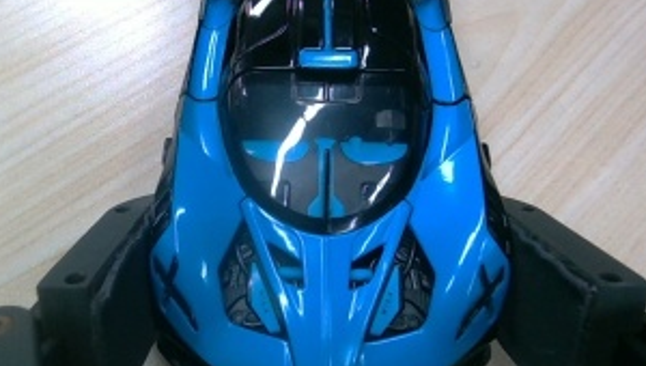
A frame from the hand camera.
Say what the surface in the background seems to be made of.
Light wood or wood-look laminate.
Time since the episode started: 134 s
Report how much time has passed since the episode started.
134 seconds.
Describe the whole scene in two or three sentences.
A shiny blue and black toy sports car is seen from above on a pale surface with a wood-grain look. Black gripper parts show on both sides of it, near the bottom corners of the view.
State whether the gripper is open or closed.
The gripper is open, with its fingers apart on either side of the view.
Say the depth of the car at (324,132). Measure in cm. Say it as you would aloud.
Eight centimetres
